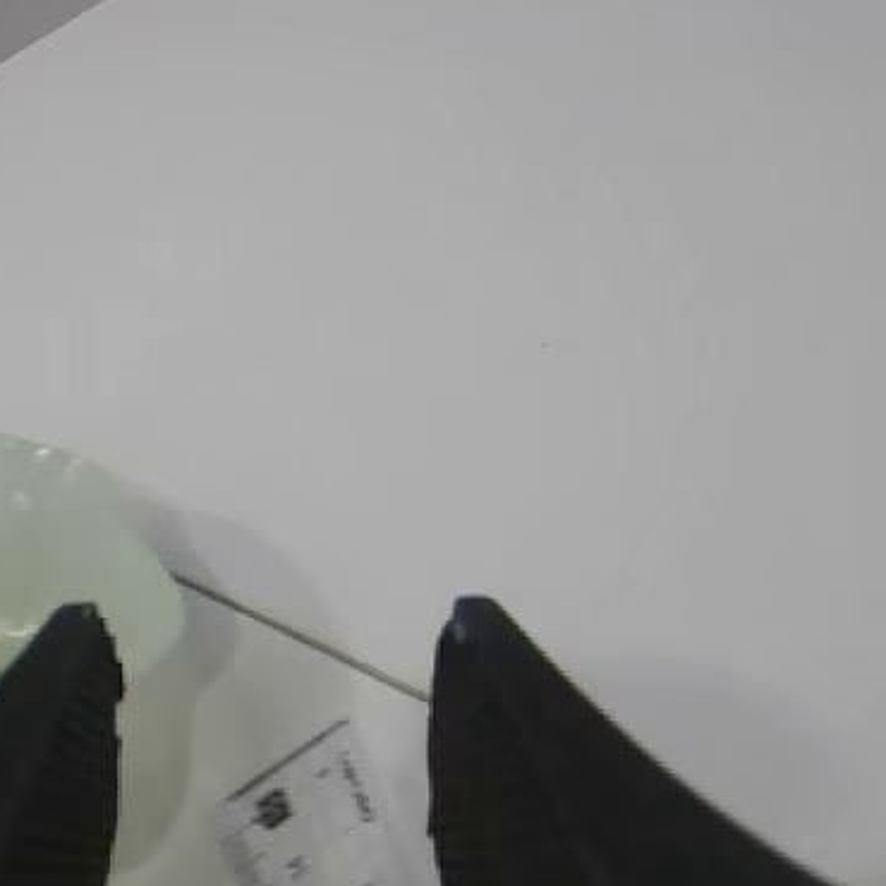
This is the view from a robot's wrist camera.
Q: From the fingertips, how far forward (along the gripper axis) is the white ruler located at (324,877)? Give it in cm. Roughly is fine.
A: 4
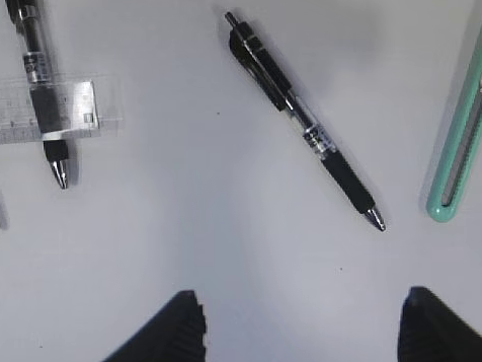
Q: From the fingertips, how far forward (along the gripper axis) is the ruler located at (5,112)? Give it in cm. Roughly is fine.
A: 17
